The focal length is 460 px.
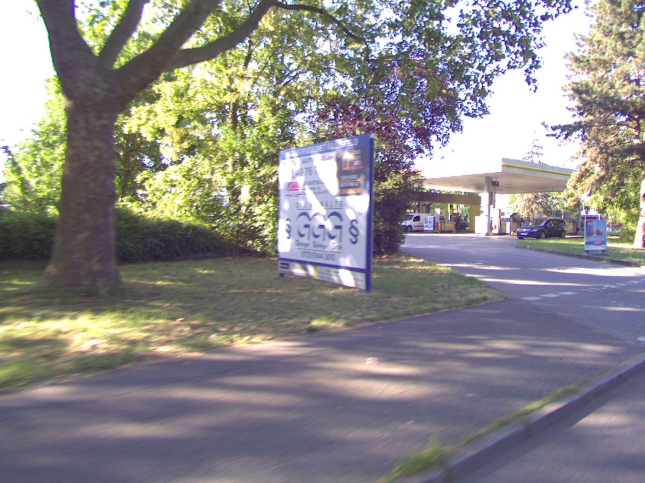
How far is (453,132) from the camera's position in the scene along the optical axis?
61.1 feet

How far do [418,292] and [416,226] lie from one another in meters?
34.9

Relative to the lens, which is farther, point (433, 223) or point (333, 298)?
point (433, 223)

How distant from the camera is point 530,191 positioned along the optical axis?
57980 mm

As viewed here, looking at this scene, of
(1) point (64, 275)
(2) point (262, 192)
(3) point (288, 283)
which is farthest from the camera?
(2) point (262, 192)

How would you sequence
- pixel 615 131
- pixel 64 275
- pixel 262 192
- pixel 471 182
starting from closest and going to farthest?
pixel 64 275 → pixel 262 192 → pixel 615 131 → pixel 471 182

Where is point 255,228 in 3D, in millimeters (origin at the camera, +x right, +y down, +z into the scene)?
(-2425, -453, 16715)

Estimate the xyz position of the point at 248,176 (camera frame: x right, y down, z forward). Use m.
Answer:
(-2.41, -2.06, 14.92)

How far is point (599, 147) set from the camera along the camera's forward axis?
23.7 metres

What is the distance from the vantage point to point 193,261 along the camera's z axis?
46.3ft

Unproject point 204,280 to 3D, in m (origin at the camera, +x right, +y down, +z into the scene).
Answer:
(-2.67, 0.85, 10.47)

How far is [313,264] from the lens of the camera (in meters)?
9.89

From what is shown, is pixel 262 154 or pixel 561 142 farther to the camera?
pixel 561 142

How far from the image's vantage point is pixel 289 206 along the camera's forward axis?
34.5ft

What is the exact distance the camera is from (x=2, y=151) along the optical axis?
14407 millimetres

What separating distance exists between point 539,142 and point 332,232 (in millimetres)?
58123

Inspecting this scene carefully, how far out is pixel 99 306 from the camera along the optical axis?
7001 millimetres

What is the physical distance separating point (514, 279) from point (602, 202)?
22.6 m

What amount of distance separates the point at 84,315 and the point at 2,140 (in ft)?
35.9

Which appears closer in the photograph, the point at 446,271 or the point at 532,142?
the point at 446,271

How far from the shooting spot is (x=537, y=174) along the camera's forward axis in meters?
36.5

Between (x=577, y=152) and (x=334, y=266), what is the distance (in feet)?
70.7

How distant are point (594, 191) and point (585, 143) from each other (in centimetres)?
409
